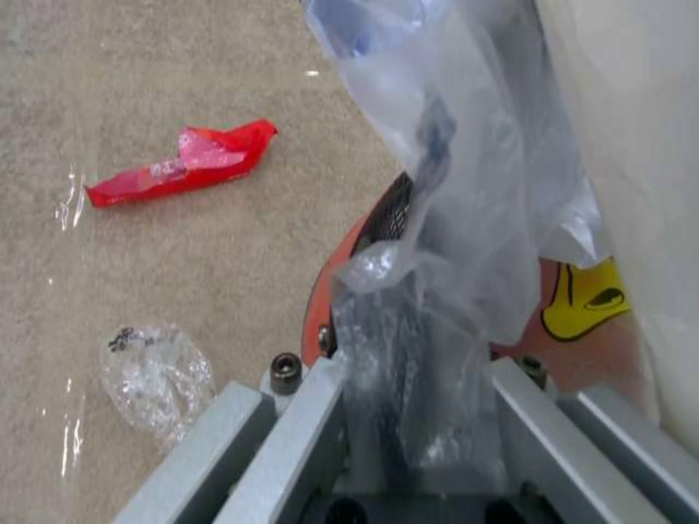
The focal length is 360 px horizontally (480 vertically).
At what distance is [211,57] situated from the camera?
0.560 metres

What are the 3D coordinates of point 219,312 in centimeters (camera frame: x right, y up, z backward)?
(-15.7, -4.5, -43.2)

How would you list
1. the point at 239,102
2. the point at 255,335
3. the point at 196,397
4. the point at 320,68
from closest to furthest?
the point at 196,397
the point at 255,335
the point at 239,102
the point at 320,68

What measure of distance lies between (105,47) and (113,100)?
7.6 cm

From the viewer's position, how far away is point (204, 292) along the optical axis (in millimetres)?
435

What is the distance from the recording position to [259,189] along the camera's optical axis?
1.644 feet

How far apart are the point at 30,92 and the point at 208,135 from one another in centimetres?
24.0

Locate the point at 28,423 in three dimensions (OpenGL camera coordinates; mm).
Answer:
(-318, -119, -351)

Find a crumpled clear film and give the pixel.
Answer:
[156,374]

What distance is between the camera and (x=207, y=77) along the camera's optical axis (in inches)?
21.45

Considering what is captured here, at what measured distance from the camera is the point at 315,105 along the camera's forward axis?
57.8 cm

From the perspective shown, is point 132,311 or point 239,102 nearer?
point 132,311

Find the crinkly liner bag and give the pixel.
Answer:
(466, 218)

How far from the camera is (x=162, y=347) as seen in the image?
1.194 ft

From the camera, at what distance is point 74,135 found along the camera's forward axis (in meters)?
0.463

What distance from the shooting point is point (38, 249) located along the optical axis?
0.407m

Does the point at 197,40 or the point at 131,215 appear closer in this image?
the point at 131,215

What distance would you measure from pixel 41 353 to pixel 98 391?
0.068 meters

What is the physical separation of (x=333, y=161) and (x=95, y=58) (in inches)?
14.15

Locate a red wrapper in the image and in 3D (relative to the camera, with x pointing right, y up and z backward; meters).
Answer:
[185,164], at (-0.210, 0.094, -0.454)
